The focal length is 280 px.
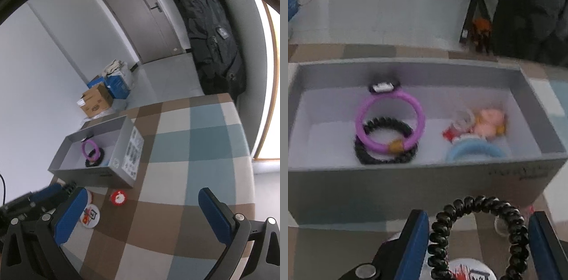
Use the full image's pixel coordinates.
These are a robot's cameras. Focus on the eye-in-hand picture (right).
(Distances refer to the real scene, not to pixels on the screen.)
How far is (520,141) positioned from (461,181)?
8.4cm

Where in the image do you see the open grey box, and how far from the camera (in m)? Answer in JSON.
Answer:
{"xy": [415, 186], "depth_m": 0.152}

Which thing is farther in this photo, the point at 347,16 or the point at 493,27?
the point at 347,16

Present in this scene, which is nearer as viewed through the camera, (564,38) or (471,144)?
(471,144)

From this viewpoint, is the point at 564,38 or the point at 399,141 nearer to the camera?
the point at 399,141

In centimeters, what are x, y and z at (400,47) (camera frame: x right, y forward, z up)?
(-3.7, 32.2, 11.1)

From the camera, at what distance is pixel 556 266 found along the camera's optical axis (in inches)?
2.84

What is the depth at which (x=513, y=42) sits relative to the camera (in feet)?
1.732

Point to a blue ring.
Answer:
(475,151)

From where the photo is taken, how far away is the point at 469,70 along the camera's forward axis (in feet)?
0.697

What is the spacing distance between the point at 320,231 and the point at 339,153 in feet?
0.210

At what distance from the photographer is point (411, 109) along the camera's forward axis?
232 millimetres

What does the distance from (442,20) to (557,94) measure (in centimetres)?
114.2

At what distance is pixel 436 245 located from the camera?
120 millimetres

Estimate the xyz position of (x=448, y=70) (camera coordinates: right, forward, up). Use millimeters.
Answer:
(15, 210, 54)

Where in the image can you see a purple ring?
(360, 117)

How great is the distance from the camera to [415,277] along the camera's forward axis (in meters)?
0.087

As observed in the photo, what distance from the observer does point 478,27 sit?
1.107 metres

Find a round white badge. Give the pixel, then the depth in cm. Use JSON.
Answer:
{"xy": [473, 274], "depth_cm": 15.5}

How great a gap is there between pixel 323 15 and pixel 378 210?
134.2 cm

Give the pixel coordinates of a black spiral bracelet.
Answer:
(519,249)

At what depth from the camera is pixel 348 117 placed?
227 mm
